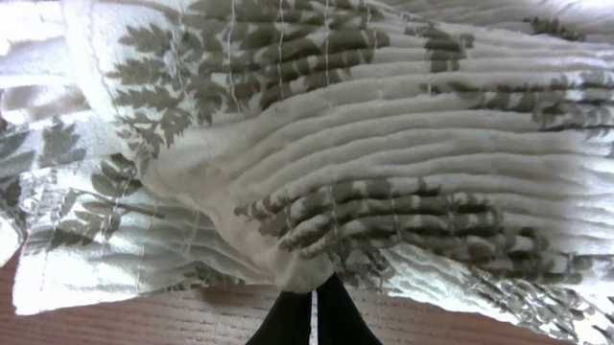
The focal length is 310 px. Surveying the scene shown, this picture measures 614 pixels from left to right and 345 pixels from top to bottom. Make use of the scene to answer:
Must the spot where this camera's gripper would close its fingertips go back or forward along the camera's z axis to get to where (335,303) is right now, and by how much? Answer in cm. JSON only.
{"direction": "back", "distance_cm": 2.6}

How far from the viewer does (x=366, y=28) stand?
0.083 metres

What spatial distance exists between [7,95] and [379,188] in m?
0.100

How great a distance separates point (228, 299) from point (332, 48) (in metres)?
0.090

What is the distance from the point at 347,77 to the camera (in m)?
0.083

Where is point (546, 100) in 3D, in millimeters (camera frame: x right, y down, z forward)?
(62, -19, 81)

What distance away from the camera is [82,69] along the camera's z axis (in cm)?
8.0

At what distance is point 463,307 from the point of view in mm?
97

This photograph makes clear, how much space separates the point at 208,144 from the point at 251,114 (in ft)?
0.045

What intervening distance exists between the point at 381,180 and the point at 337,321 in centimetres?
3.6

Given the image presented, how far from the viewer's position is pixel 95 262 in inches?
3.28

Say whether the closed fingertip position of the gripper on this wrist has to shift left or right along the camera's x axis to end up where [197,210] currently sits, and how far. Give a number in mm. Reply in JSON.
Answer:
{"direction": "left", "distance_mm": 30}

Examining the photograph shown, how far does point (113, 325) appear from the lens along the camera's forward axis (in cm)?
10.9

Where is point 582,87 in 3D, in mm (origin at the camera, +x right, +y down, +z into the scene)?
(71, -22, 81)

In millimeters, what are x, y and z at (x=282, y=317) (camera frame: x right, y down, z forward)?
(-6, 30, 64)

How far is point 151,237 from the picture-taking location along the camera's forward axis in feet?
0.285

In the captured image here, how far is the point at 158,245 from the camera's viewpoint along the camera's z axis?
0.087 meters

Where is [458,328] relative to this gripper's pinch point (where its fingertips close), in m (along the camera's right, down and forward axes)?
(0.057, 0.025, 0.022)

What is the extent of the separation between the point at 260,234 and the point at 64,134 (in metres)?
0.058

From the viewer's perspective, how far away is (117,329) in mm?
109

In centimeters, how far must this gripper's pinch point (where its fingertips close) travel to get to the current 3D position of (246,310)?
3.1
